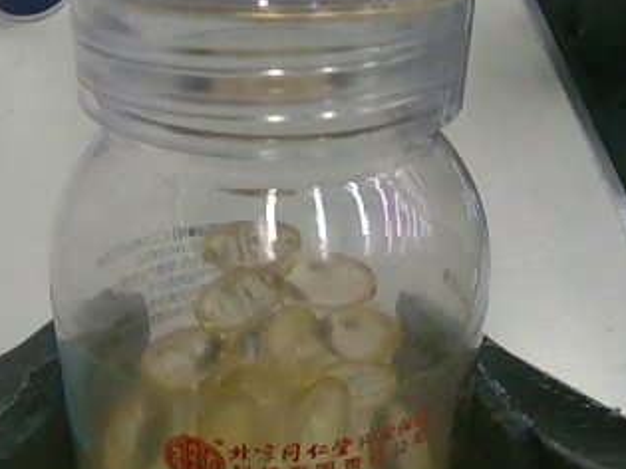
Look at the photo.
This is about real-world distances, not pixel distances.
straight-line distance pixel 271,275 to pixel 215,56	2.0 cm
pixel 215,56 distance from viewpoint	6.4 cm
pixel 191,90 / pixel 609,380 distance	33.8 cm
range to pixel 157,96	6.7 cm
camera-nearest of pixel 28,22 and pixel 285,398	pixel 285,398
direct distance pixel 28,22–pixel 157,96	43.7 cm
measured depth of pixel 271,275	7.2 cm
